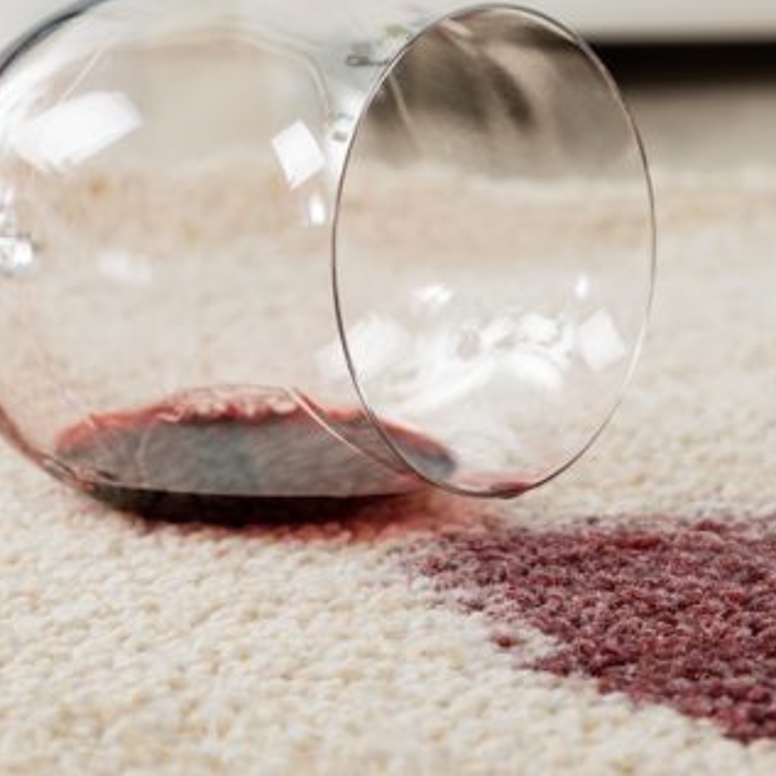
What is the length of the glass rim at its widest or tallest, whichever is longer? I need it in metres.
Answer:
0.082 meters
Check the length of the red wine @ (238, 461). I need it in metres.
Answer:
0.066 meters
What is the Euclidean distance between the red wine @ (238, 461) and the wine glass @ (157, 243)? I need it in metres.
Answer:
0.042 meters
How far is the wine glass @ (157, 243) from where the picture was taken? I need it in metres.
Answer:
0.554 meters
